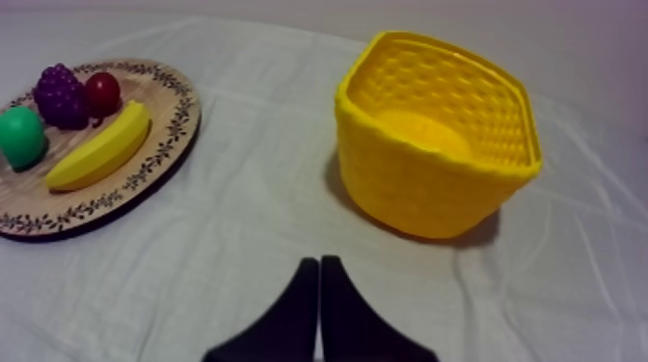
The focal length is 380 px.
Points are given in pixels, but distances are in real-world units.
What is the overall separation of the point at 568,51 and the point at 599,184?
0.25 m

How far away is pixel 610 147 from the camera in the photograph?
0.53 metres

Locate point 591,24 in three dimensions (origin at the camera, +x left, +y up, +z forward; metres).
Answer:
(-0.442, 0.273, 0.492)

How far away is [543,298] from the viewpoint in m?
0.30

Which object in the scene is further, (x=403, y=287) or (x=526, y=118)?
(x=526, y=118)

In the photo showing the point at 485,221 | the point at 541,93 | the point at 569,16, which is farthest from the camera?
the point at 541,93

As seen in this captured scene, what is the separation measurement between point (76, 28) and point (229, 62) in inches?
13.68

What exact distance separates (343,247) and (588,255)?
0.936 ft

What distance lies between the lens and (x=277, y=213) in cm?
32.6

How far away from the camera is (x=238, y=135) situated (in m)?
0.39

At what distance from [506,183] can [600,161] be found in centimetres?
38.0

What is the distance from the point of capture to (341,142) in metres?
0.30

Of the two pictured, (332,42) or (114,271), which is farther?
(332,42)

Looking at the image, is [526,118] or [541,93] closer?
[526,118]

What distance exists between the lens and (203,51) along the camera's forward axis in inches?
19.91

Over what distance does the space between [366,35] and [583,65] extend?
15.75 inches

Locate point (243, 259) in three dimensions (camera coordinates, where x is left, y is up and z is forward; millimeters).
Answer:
(73, -61, 288)

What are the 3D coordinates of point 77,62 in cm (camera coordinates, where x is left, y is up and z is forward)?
(39.1, 18.3, 45.0)

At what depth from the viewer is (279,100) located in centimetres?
44.2

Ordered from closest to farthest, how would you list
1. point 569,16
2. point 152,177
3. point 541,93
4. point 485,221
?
point 152,177
point 485,221
point 569,16
point 541,93

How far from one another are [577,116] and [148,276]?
27.17 inches

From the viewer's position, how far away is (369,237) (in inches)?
12.78

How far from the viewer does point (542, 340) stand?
10.69 inches
